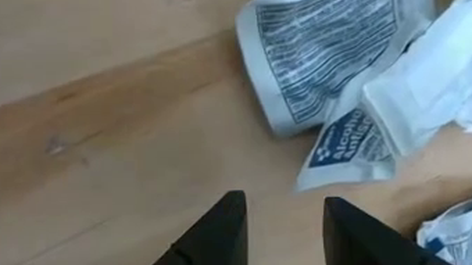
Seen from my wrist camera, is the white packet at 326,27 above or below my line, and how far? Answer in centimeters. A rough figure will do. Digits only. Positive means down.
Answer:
-4
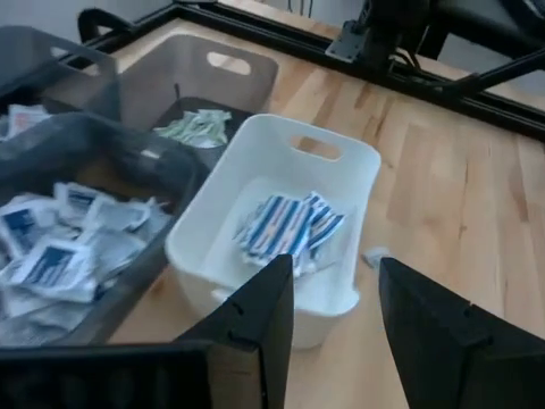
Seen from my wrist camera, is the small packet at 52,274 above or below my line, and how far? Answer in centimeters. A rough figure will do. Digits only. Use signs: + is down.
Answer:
+8
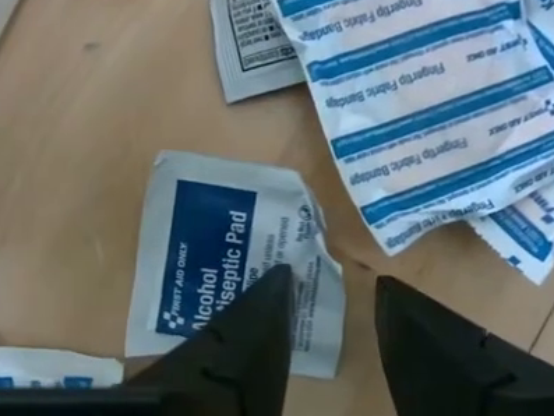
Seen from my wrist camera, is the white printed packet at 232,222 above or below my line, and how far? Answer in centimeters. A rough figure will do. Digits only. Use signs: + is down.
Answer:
-2
